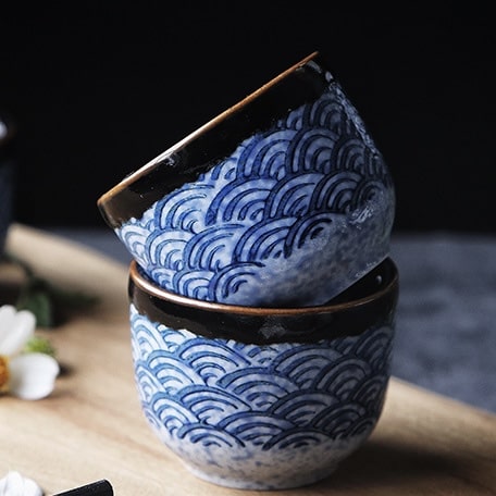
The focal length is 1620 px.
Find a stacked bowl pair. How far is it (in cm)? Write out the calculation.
Location: (261, 284)
Edge pixels: (251, 486), (274, 78)
Size in the image = sqrt((274 - 251)^2 + (486 - 78)^2) = 409 px
Real size: about 12.1 cm
Distance = focal length * real size / size in the image = 1620 * 12.1 / 409 = 47.9 cm
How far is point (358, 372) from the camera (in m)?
0.49
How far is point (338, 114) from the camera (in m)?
0.48
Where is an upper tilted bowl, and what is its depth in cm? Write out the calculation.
Location: (262, 198)
Edge pixels: (127, 248), (382, 157)
Size in the image = sqrt((382 - 127)^2 + (248 - 157)^2) = 271 px
Real size: about 7.9 cm
Distance = focal length * real size / size in the image = 1620 * 7.9 / 271 = 47.2 cm
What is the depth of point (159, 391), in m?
0.50
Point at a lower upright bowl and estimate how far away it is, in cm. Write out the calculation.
Location: (263, 380)
Edge pixels: (137, 384), (389, 373)
Size in the image = sqrt((389 - 137)^2 + (384 - 373)^2) = 252 px
Real size: about 7.6 cm
Distance = focal length * real size / size in the image = 1620 * 7.6 / 252 = 48.9 cm
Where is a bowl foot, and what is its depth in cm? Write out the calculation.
Location: (263, 480)
Edge pixels: (186, 468), (329, 475)
Size in the image = sqrt((329 - 186)^2 + (475 - 468)^2) = 143 px
Real size: about 4.5 cm
Distance = focal length * real size / size in the image = 1620 * 4.5 / 143 = 51.0 cm
